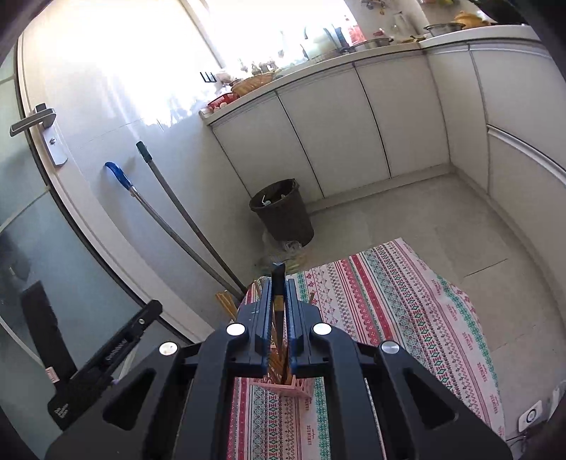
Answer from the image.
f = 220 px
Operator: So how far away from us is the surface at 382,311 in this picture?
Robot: 15 inches
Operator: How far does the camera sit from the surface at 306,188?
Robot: 46 inches
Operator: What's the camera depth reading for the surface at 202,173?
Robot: 35 inches
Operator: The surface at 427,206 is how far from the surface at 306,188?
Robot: 26 inches
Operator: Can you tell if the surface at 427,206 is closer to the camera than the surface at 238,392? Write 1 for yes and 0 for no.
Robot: 0
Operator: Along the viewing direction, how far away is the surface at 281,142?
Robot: 41 inches
